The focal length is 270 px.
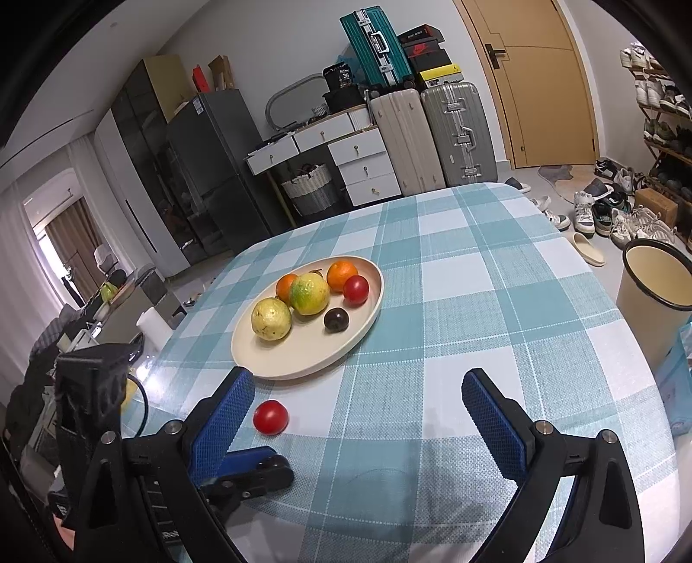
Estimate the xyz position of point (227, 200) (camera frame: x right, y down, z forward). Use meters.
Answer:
(-1.196, -0.908, 2.093)

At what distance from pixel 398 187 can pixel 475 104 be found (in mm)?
826

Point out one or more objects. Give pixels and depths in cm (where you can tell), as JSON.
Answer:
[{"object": "loose red tomato", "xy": [270, 416], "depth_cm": 19.0}, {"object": "cream bin", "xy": [657, 298]}, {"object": "cream plate", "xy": [302, 354], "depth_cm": 25.7}]

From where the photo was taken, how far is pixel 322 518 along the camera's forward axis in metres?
0.13

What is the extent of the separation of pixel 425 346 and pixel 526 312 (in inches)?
3.72

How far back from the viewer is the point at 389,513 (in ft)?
0.40

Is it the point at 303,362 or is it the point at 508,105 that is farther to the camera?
the point at 508,105

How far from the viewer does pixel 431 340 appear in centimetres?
21.6

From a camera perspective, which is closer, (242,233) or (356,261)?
(356,261)

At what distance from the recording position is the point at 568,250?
0.744ft

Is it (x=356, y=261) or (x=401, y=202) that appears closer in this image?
(x=356, y=261)

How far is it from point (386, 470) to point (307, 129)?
2.04 m

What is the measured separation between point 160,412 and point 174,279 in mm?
3572

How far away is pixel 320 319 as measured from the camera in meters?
0.29

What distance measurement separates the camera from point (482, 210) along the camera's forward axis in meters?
0.36

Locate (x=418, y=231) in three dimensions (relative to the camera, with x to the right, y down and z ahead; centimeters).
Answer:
(8.9, -10.1, 37.7)

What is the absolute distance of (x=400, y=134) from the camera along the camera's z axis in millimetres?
1498

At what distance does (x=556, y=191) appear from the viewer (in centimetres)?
129.9
